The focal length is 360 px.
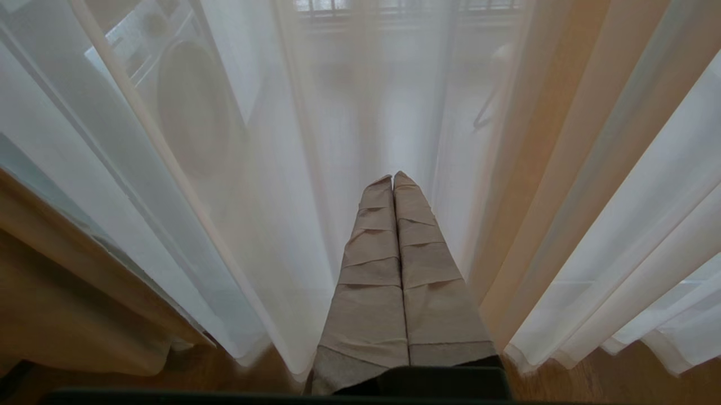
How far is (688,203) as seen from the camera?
54.8 cm

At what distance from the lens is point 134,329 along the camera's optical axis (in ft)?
3.561

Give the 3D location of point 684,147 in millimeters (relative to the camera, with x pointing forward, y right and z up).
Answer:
(498, 443, 79)

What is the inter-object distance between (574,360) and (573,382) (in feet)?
0.277

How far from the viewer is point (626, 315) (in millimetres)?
834

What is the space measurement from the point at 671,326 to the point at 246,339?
1232 millimetres

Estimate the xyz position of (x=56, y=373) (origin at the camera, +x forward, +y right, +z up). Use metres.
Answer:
(1.155, -0.988, -0.546)

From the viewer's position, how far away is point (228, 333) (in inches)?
42.58

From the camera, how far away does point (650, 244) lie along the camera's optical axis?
2.040 feet

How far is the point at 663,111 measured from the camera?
426 millimetres

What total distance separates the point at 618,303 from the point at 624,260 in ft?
0.691

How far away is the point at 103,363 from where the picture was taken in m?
1.137

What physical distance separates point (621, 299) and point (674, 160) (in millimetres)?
434

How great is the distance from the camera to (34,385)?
43.88 inches

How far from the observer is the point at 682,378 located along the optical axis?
1.042m

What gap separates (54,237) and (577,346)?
127.6 centimetres

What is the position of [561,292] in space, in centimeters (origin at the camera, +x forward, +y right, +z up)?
(79.8, 43.6, -19.7)
